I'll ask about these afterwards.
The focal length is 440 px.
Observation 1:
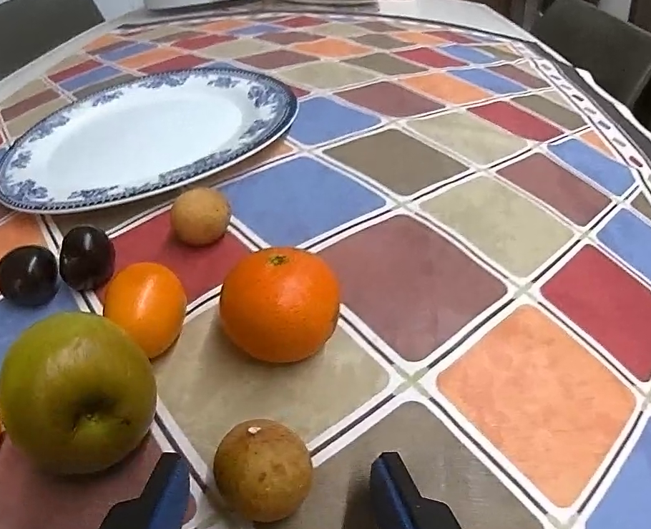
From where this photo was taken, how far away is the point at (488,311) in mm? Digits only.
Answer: 173
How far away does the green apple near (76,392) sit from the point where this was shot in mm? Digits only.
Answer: 95
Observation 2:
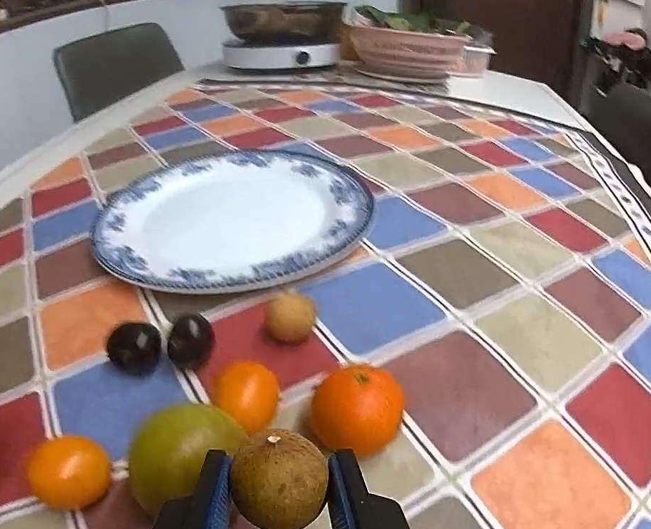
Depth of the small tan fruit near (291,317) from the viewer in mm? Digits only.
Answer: 221
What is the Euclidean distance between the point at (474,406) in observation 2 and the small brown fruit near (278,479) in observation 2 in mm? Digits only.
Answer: 136
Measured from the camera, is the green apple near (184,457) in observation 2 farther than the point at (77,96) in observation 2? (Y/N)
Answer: N.
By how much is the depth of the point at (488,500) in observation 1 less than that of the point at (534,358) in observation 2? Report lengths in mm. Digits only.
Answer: 115
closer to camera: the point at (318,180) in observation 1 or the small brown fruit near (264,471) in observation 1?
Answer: small brown fruit near (264,471) in observation 1
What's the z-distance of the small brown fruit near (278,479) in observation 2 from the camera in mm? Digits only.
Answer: 97
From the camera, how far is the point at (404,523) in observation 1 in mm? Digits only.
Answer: 81
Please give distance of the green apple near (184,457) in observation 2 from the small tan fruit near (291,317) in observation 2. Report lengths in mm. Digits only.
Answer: 103
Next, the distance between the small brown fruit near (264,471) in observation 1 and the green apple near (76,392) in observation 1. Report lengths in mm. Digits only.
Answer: 52
